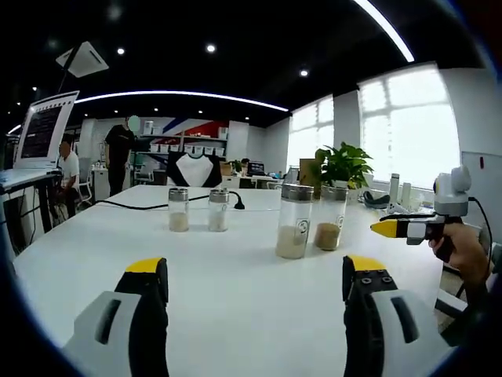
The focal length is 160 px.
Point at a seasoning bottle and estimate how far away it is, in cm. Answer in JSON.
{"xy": [333, 196], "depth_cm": 27.2}
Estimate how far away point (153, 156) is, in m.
4.401
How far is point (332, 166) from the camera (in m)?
0.866
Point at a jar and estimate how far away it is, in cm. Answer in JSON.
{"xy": [296, 196], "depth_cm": 24.2}
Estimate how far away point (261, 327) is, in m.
0.110
